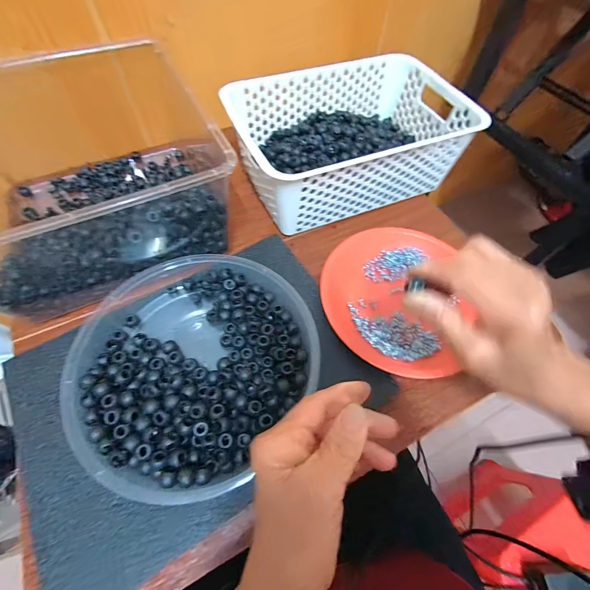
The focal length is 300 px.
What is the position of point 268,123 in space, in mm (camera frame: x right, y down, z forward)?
(-40, -263, 459)

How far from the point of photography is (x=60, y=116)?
17.06 inches

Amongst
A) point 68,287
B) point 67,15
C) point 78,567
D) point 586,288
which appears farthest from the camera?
point 586,288

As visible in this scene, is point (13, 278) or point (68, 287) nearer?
point (13, 278)

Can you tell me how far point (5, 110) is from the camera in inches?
15.79

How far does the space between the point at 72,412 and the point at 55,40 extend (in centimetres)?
44.7

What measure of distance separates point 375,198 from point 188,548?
44.2cm

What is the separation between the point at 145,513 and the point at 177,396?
9.5 cm

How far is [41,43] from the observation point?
1.211 ft

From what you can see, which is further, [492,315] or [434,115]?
[434,115]

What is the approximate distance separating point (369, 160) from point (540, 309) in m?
0.25

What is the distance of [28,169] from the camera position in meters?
0.46

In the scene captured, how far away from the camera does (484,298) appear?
7.36 inches

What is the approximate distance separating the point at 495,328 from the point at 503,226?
90.1 centimetres

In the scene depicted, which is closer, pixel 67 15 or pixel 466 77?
pixel 67 15

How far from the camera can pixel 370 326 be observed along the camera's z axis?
351mm

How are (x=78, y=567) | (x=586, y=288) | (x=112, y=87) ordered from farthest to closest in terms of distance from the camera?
(x=586, y=288)
(x=112, y=87)
(x=78, y=567)

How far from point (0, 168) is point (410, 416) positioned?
0.65 metres

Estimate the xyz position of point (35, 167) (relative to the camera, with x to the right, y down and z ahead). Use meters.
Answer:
(-0.401, -0.197, 0.463)

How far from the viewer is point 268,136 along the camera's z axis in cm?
47.3

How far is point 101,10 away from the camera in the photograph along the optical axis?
370mm

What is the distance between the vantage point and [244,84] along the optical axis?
408 millimetres

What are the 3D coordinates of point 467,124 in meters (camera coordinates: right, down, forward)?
(0.236, -0.233, 0.409)
